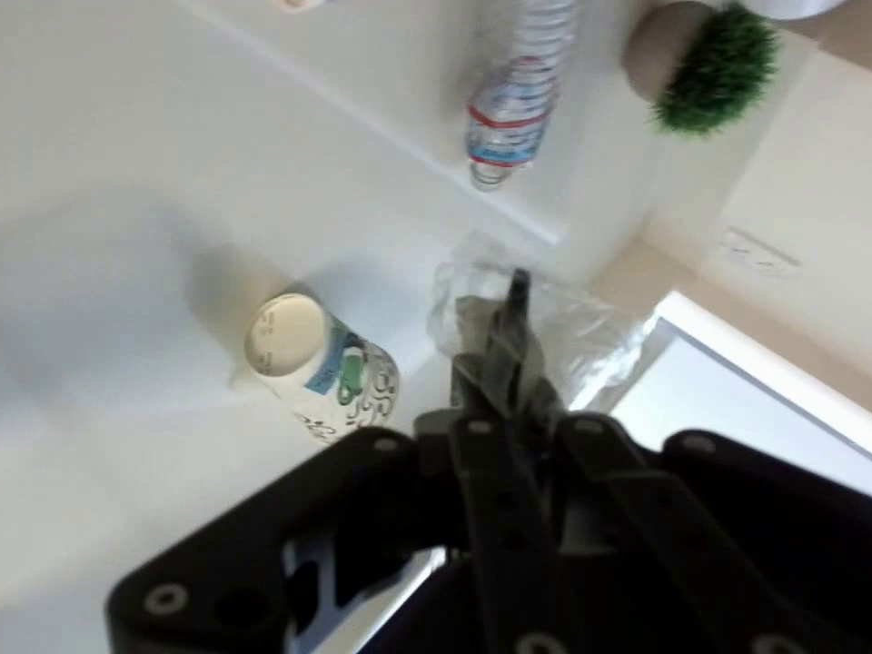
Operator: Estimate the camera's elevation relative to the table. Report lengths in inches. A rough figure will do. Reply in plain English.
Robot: It's 10 inches up.
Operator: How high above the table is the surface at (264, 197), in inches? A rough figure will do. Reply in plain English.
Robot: Its height is 0 inches.
